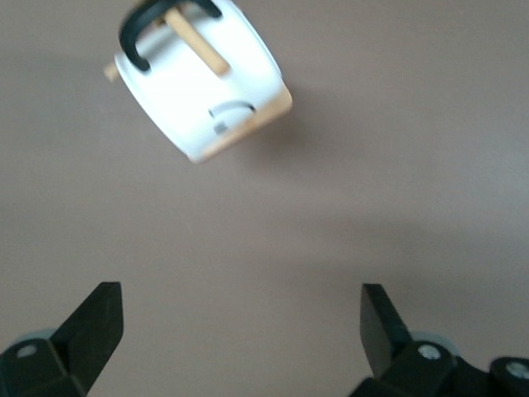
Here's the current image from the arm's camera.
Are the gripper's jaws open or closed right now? The gripper is open, with a wide gap between its jaws.
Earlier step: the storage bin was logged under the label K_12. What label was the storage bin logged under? Label K_12
Align with the spot at x=204, y=89: left or right? left
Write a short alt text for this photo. A white object with a black handle and wood-coloured parts sits on a plain surface beyond two black gripper fingers.
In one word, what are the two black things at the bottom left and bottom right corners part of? Gripper
How much more forward travel do the fingers need to be level with the spot at x=204, y=89 in centimetres? 11.2
